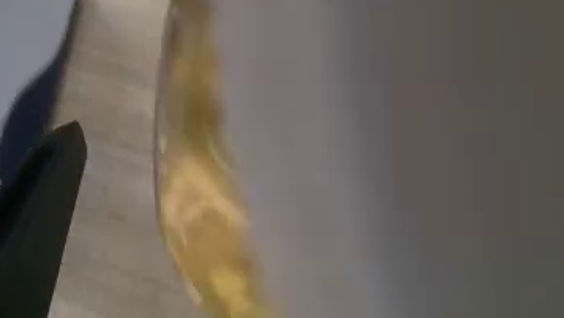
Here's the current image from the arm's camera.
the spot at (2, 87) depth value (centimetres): 15.6
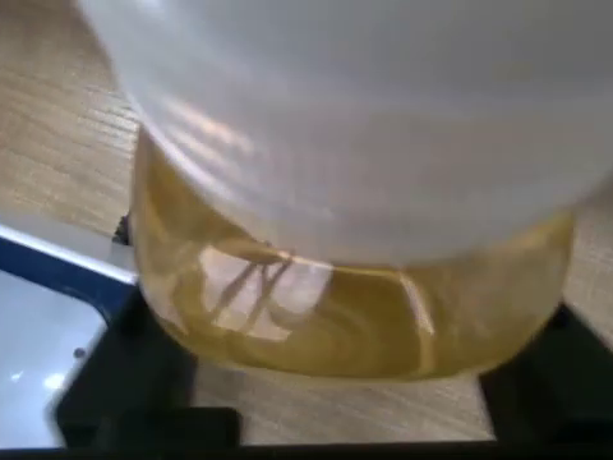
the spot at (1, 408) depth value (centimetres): 12.8
